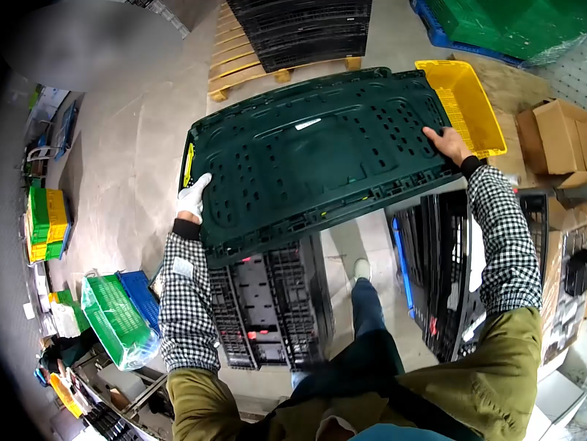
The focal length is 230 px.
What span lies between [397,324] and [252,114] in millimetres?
1392

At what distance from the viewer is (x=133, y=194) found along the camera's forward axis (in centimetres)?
161.5

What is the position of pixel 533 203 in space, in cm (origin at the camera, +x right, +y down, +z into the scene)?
(83.9, -6.8, 45.7)

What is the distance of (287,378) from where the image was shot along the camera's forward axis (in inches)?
45.69

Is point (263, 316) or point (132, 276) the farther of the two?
point (132, 276)

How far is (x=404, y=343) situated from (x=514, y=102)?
6.205 feet

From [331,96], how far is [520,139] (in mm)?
1438

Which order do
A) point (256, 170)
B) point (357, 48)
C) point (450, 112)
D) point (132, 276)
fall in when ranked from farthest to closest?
point (132, 276) → point (450, 112) → point (357, 48) → point (256, 170)

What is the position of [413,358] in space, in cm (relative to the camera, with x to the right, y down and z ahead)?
(79.5, 97.2, 119.7)

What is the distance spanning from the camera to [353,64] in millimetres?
1132

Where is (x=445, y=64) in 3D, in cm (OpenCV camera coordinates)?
(78.8, -88.0, 81.1)

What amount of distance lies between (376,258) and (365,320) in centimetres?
59.9

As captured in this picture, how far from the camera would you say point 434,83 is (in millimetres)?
1012

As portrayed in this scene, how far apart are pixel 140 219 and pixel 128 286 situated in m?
0.536

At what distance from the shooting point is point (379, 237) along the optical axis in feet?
3.989

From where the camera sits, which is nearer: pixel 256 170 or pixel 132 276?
pixel 256 170

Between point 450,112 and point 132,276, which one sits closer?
point 450,112

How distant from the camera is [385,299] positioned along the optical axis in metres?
1.230

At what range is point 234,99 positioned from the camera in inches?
57.27

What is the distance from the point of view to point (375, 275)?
48.67 inches

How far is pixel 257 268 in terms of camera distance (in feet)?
2.397

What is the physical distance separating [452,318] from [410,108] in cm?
62.6

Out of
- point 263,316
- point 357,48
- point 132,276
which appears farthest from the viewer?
point 132,276
